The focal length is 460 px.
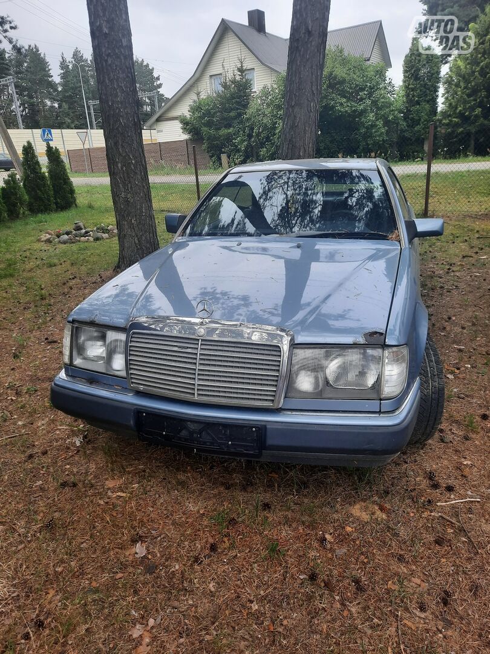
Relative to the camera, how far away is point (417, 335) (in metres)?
2.27

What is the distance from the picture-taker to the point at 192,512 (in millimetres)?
2320

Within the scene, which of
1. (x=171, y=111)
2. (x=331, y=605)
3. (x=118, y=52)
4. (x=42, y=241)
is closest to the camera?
(x=331, y=605)

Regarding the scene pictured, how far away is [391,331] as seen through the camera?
2.01 m

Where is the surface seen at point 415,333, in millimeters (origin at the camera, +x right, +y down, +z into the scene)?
(832, 31, 2260)

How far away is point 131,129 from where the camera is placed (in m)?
5.52

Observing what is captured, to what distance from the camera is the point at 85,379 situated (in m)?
2.38

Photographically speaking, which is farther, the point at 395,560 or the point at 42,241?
the point at 42,241

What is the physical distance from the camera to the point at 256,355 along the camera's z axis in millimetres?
2004

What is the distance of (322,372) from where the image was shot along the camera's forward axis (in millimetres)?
2014

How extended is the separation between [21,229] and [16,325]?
649 centimetres

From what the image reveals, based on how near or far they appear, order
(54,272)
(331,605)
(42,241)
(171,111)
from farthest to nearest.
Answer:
(171,111)
(42,241)
(54,272)
(331,605)

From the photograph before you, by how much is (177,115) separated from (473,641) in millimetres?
32012

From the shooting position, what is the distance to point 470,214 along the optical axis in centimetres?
926

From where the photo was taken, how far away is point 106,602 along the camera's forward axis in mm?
1876

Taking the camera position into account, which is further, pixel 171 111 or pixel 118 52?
pixel 171 111

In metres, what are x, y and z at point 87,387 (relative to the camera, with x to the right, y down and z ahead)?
(-0.80, 0.31, 2.34)

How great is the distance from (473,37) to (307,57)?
1700 centimetres

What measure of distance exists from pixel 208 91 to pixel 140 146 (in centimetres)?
2575

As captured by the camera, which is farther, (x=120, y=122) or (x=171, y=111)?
(x=171, y=111)

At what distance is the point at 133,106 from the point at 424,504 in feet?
17.0

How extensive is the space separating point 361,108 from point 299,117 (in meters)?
11.8

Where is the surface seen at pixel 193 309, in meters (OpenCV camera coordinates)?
(-0.24, -0.08, 2.18)
